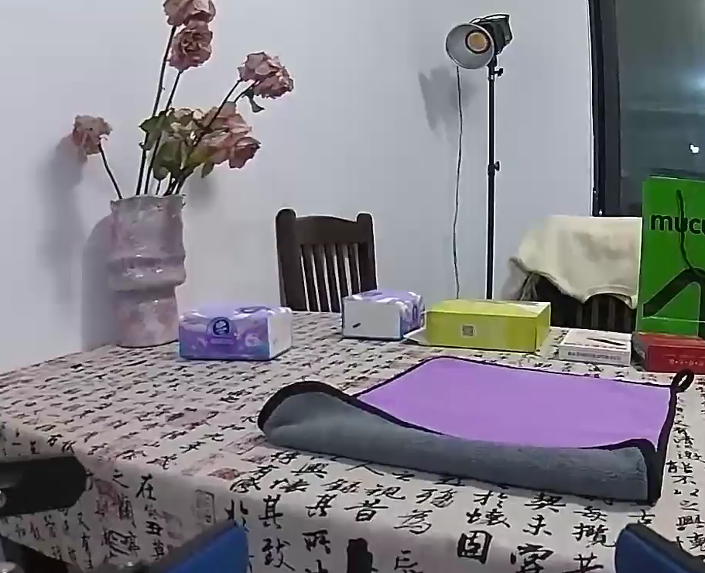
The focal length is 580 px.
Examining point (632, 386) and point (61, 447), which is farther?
point (632, 386)

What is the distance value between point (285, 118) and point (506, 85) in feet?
4.10

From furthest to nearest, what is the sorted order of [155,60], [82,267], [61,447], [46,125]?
[155,60], [82,267], [46,125], [61,447]

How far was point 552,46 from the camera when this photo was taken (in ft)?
7.16

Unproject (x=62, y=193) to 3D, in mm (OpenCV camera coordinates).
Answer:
(-477, -168, 855)

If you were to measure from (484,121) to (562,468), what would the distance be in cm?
201.0

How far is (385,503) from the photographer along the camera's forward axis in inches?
12.74

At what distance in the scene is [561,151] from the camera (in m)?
2.19

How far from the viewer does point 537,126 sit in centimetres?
222.2

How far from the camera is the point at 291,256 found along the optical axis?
4.568 feet

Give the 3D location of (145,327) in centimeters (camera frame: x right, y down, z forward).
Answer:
(-33.7, 5.5, 89.0)

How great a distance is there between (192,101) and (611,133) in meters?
1.77

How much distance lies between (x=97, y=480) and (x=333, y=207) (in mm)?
1267

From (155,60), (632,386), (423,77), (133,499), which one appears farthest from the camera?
(423,77)

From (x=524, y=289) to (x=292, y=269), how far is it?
72.3 centimetres

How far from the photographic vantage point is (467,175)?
2.17 meters

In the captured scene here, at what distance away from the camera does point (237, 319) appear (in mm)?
743

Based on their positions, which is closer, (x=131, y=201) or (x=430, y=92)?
(x=131, y=201)

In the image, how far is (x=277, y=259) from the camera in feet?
4.61

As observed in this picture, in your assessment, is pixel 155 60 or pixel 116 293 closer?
pixel 116 293

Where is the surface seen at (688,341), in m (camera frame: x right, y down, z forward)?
(0.440, 0.060, 0.666)

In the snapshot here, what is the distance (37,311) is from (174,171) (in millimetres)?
308

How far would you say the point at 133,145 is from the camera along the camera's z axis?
983 mm
